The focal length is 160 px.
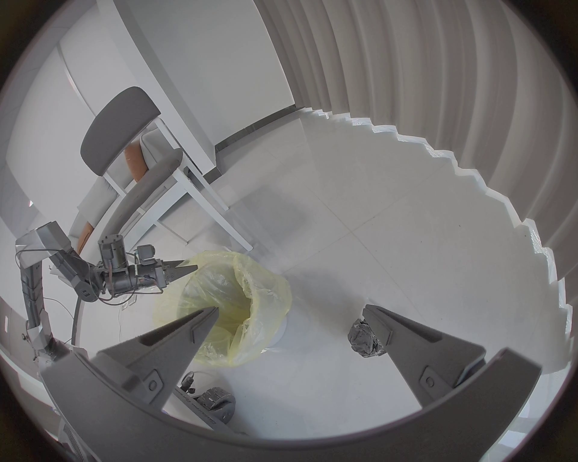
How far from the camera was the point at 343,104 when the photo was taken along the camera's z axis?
1.038m

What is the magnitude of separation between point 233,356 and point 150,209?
0.417 meters

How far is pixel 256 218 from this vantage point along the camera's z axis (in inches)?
29.81

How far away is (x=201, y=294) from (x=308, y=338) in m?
0.318

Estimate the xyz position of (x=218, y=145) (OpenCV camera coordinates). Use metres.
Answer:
(-0.849, -1.042, 1.636)

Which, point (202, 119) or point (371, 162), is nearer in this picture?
point (371, 162)

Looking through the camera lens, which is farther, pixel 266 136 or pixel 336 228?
pixel 266 136

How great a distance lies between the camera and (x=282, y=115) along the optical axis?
167.4 cm

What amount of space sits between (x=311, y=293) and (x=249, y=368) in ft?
1.048

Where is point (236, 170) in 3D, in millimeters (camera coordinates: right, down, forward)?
(-421, -487, 1169)

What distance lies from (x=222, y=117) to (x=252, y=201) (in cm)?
137.5

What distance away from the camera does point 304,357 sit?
37.1cm

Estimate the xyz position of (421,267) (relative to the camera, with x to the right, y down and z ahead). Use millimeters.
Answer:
(416, 113, 389)

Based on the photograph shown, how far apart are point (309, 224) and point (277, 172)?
490 millimetres

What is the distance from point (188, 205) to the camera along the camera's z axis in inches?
45.43

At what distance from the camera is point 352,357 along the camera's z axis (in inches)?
13.01

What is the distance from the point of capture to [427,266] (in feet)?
1.257

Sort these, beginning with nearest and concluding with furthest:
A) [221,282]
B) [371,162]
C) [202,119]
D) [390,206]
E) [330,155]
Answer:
[221,282] < [390,206] < [371,162] < [330,155] < [202,119]

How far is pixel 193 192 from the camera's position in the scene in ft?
1.312

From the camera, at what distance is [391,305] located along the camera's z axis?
0.371 metres

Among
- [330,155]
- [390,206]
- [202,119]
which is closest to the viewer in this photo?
[390,206]

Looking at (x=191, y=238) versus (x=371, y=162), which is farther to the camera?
(x=191, y=238)

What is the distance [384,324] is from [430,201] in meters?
0.693
